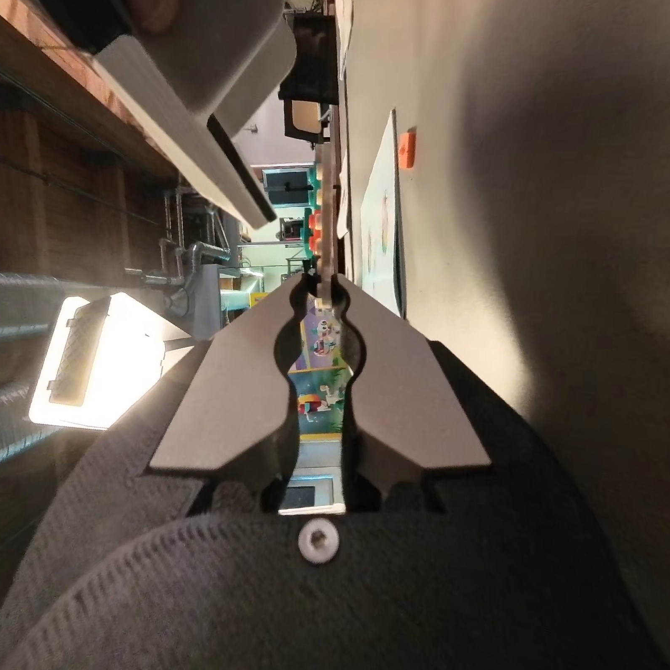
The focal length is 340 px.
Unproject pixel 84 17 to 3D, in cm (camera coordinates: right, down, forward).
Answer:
(-6.5, -8.2, 7.9)

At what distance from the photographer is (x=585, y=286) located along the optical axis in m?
0.063

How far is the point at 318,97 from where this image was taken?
6.097 feet

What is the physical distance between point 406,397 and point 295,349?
0.039 meters

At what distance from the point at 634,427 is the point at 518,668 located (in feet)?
0.125

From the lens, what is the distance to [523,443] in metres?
0.072

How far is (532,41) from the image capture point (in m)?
0.071

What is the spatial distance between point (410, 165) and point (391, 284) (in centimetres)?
7.1

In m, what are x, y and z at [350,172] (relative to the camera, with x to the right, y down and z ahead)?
(0.023, -0.247, 0.488)

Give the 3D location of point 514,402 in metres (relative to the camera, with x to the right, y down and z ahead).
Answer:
(0.046, 0.017, 0.090)

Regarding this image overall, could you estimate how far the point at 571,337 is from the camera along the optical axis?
0.068m

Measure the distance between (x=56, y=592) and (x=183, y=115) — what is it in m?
0.113

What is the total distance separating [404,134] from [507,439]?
0.498 ft

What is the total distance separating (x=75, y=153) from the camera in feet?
11.427

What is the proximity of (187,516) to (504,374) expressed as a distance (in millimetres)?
81

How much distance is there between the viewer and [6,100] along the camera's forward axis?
2.499 m

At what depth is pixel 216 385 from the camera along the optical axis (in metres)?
0.082

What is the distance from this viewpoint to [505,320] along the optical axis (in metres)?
0.091
